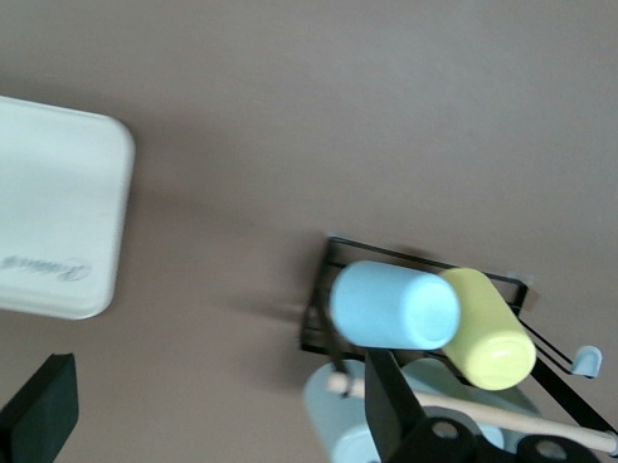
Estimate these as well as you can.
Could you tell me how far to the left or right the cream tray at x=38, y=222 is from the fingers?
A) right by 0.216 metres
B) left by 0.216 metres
B
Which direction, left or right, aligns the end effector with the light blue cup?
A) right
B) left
A
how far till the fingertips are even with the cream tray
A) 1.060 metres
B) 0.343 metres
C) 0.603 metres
B
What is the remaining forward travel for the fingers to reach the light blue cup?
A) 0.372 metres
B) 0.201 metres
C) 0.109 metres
B
